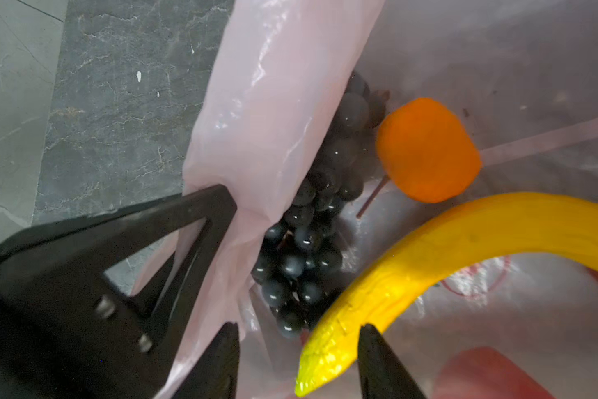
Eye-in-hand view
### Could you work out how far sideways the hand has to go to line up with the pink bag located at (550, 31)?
right 14.0cm

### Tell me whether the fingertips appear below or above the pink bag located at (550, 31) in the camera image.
below

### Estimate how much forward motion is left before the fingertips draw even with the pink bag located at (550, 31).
10.6cm

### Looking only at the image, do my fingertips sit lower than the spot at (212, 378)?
no

